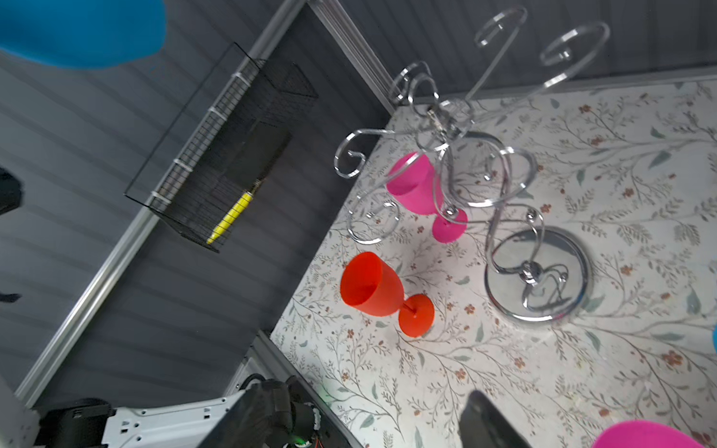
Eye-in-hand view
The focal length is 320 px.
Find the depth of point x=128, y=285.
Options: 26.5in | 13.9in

26.5in

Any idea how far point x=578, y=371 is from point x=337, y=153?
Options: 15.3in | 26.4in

26.4in

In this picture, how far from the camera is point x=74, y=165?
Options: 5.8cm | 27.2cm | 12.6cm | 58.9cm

58.9cm

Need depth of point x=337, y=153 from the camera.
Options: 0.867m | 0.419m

0.867m

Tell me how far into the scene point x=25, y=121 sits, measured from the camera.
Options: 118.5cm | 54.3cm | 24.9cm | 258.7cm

54.3cm

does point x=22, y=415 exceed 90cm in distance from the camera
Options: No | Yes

No

